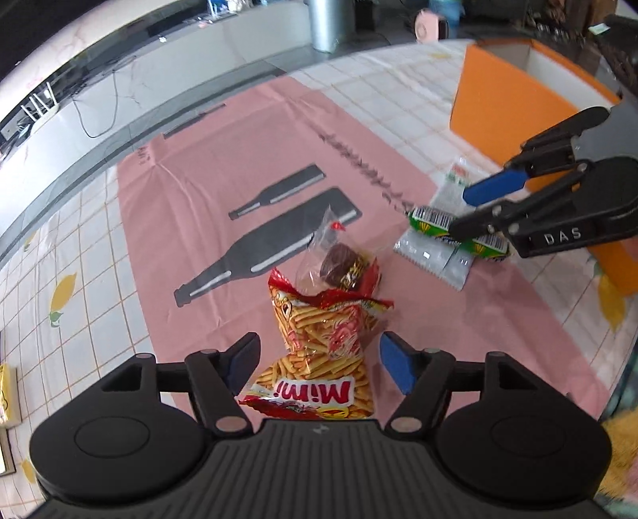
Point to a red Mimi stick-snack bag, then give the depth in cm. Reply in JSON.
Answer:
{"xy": [323, 348], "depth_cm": 15.5}

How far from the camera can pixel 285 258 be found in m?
0.241

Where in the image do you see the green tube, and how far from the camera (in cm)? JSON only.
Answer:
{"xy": [435, 220], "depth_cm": 20.8}

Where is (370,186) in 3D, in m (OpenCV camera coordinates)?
(0.048, -0.069, 0.272)

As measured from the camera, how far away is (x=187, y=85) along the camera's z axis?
4.065ft

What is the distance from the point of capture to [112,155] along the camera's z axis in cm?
106.0

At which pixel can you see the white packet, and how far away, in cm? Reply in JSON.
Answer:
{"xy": [439, 256], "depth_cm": 22.3}

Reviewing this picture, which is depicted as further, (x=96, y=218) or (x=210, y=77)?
(x=210, y=77)

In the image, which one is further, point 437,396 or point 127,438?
point 437,396

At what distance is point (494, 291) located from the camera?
0.689 ft

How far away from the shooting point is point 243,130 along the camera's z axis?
0.333 metres

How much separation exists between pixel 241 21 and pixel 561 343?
170.4 centimetres

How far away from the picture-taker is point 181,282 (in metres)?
0.237

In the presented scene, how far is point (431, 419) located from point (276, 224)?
22.0 cm

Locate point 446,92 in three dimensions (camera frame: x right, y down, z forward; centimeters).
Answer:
(18.6, -24.4, 35.8)

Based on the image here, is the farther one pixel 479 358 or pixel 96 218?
pixel 96 218

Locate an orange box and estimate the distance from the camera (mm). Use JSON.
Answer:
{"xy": [507, 108], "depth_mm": 224}

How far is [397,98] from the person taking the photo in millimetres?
349

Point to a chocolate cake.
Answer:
(343, 264)

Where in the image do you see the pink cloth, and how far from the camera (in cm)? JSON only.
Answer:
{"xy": [223, 168], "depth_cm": 30.2}

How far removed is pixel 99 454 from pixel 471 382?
10.7 cm

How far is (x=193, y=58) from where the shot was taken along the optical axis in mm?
1140

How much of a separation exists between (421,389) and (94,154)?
5.386 feet
